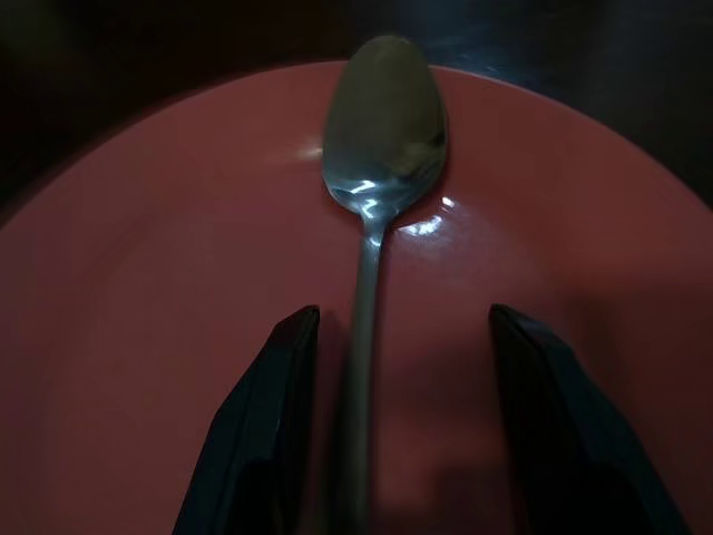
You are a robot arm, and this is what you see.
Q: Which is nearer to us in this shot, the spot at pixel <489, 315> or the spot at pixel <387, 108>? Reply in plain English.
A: That's the spot at pixel <489, 315>.
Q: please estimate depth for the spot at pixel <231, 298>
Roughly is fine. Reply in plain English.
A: The camera is 13 cm from the spot at pixel <231, 298>.
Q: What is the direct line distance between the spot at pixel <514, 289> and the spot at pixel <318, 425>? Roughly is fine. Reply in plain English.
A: Approximately 6 cm.
